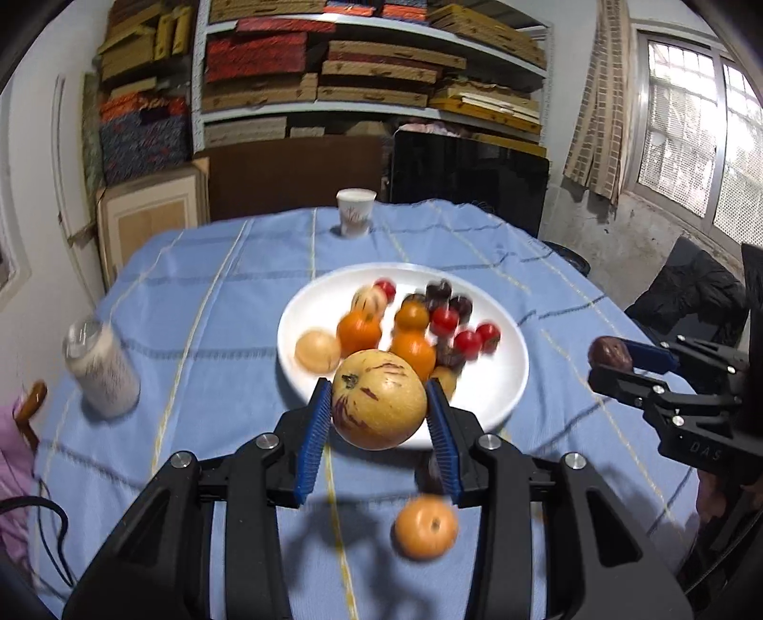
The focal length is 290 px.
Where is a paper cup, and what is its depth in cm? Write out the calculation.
Location: (356, 203)
Endpoints: (339, 212), (371, 212)
Span in the image = 371 - 339 = 32 px
Physical span ~ 5.9 cm
Distance from the camera = focal length * physical span / span in the image = 290 * 5.9 / 32 = 53.5 cm
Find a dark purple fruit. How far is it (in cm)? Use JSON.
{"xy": [462, 304], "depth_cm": 34.0}
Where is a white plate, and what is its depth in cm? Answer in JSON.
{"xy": [491, 384], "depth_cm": 27.6}
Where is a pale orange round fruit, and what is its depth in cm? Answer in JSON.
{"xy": [427, 524], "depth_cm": 15.0}
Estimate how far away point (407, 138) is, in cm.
117.9
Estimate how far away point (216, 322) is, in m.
0.332
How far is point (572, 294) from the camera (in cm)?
44.5
